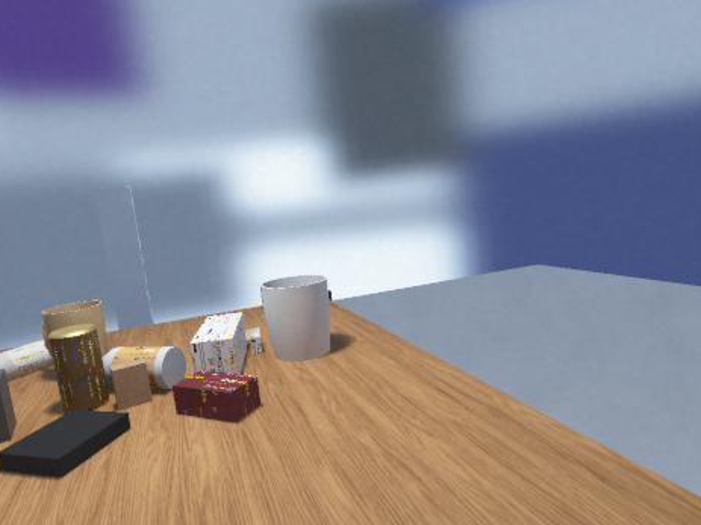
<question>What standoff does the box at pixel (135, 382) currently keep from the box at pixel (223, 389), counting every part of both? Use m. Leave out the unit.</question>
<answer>0.07</answer>
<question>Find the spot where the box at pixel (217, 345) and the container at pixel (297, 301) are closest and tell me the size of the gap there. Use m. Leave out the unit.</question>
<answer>0.05</answer>
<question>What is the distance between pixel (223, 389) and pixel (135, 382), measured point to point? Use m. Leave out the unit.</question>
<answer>0.17</answer>
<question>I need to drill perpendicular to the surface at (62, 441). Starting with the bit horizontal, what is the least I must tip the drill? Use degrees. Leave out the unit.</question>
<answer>90</answer>
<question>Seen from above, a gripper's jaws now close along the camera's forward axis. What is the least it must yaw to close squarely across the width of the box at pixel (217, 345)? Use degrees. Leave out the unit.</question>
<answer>82</answer>
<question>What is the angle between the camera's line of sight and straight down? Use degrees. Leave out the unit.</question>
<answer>82</answer>
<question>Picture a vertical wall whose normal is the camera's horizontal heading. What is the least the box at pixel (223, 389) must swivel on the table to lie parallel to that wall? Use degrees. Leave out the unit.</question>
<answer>24</answer>
